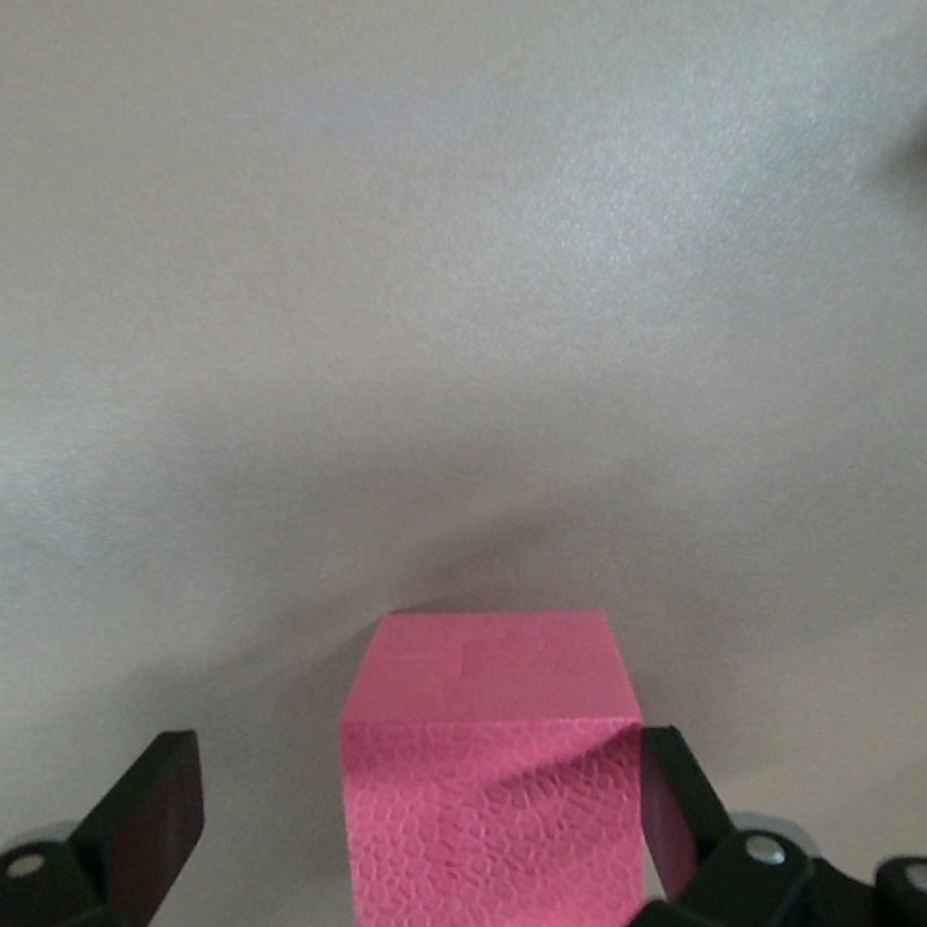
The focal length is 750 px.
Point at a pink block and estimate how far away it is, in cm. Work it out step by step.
Location: (491, 725)
Edges: (344, 769), (638, 769)
Apparent size = 638 - 344 = 294 px
True size ≈ 5.7 cm
Distance from the camera = focal length * true size / apparent size = 750 * 5.7 / 294 = 14.5 cm
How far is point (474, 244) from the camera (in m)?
0.19
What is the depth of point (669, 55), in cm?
18.0
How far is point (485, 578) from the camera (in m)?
0.20
